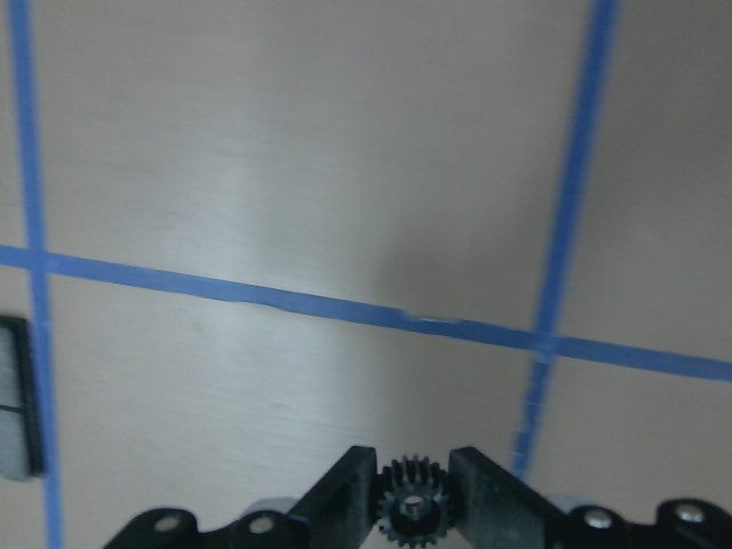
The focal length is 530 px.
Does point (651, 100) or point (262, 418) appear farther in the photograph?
point (262, 418)

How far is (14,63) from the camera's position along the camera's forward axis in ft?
0.73

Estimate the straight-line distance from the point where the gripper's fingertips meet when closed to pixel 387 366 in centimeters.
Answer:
9.2

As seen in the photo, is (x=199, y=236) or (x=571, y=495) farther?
(x=571, y=495)

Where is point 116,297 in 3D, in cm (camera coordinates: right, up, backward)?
(-12.1, -1.2, -25.1)

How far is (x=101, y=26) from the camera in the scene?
0.22 metres

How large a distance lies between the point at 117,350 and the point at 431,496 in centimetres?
18.5

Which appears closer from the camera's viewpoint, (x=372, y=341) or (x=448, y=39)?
(x=448, y=39)

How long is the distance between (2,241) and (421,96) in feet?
0.67

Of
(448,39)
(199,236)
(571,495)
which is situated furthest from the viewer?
(571,495)

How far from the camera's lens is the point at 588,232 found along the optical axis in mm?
227

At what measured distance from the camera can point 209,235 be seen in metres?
0.24

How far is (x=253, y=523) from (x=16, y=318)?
0.22 meters

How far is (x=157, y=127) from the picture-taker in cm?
22.7

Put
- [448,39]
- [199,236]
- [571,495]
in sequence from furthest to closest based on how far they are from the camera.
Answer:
[571,495] → [199,236] → [448,39]

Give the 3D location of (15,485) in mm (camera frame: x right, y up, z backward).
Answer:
(-193, -115, -285)

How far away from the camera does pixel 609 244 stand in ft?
0.75

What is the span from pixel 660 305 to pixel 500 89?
11.8cm

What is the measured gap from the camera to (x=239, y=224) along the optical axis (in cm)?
23.7

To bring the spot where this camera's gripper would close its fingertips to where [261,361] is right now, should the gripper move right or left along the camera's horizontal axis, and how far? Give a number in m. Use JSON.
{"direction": "left", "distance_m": 0.065}

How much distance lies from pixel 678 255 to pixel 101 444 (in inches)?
11.49

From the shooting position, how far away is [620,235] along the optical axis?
22.7 cm

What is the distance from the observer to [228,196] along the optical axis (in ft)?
0.77

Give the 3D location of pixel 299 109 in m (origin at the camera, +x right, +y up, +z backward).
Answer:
(-0.030, 0.069, -0.221)

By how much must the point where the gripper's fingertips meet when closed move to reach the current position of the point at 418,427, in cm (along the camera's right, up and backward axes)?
(1.1, -1.7, -9.9)

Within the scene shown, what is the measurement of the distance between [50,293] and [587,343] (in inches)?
9.94

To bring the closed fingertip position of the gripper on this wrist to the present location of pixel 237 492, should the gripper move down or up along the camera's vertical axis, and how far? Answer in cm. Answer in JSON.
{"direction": "down", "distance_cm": 5.6}
